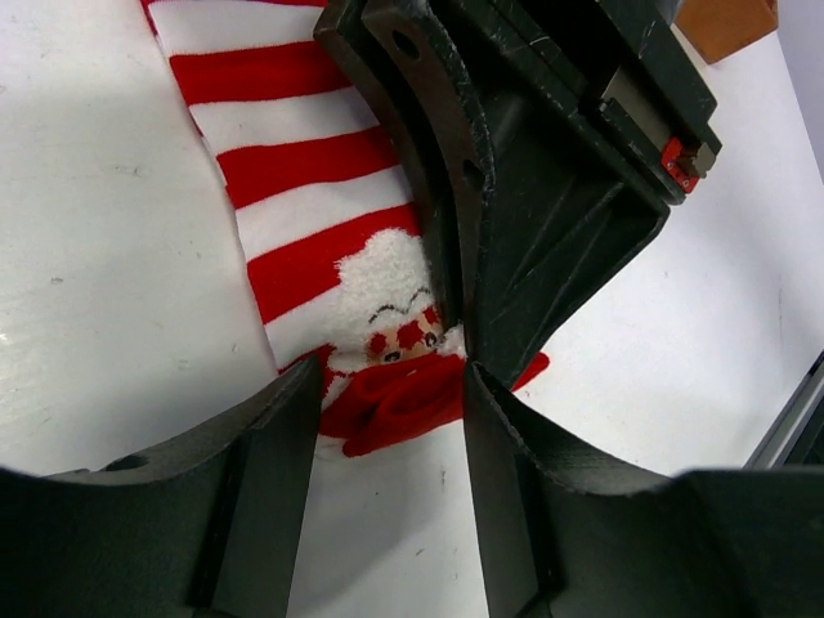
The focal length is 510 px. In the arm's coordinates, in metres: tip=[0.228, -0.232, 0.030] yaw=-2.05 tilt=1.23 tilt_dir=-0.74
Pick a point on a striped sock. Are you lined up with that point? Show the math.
Striped sock: at (309, 193)
Where the gripper would land if lowered vertically: (380, 374)
Gap right in the picture ≈ -0.026 m
Gap up in the picture ≈ 0.053 m
Picture right, in the arm's axes = (cos(yaw), sin(yaw)) = (cos(-2.05), sin(-2.05)) = (-0.461, -0.887)
Picture up, in the arm's axes = (-sin(yaw), cos(yaw)) = (0.887, -0.461)
Move = gap right × picture right + gap up × picture up = -0.026 × (-0.461, -0.887) + 0.053 × (0.887, -0.461) = (0.059, -0.001) m
Goal = tip + move = (0.228, -0.232) + (0.059, -0.001) = (0.287, -0.233) m
Length of the move = √(0.059² + (-0.001)²) = 0.059 m
Lined up (within 0.02 m)? 0.059 ≥ 0.02, so no
